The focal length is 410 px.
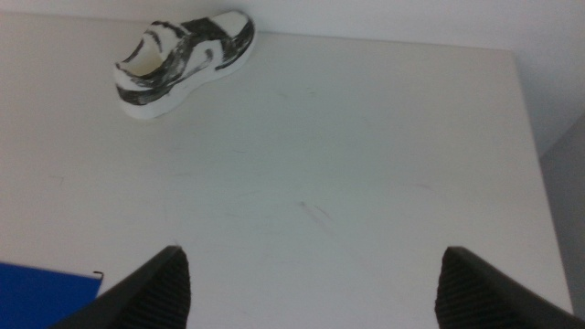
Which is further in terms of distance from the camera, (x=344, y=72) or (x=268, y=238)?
(x=344, y=72)

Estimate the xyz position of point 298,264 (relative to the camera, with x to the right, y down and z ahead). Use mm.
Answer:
(5, 87, 359)

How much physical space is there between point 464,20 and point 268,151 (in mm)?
267

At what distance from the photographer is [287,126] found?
434mm

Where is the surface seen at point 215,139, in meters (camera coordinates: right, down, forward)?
(-0.080, -0.025, 0.426)

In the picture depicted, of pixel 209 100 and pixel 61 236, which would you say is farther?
pixel 209 100

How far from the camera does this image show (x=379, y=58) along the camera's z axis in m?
0.48

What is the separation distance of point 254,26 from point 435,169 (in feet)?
0.84

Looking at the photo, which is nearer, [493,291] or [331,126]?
[493,291]

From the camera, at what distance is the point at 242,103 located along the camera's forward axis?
17.71 inches

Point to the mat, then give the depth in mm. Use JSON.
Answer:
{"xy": [46, 294], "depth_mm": 344}

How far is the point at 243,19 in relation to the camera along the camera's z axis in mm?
467

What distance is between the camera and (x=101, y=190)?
0.39m

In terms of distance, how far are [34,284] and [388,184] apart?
324 millimetres

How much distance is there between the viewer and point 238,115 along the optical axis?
442mm

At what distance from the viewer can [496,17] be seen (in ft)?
1.50

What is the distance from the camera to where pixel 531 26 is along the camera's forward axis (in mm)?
464

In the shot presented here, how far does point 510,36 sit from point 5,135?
1.836 ft
